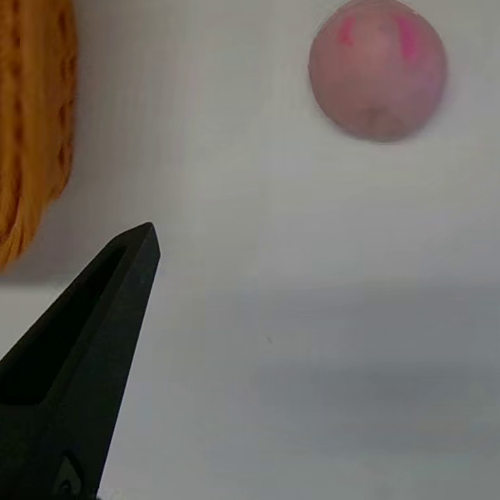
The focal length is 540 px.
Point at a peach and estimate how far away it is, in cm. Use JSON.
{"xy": [378, 65], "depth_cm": 24.6}
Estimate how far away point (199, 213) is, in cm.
29.9
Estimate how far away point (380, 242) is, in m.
0.29
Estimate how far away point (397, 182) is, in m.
0.29
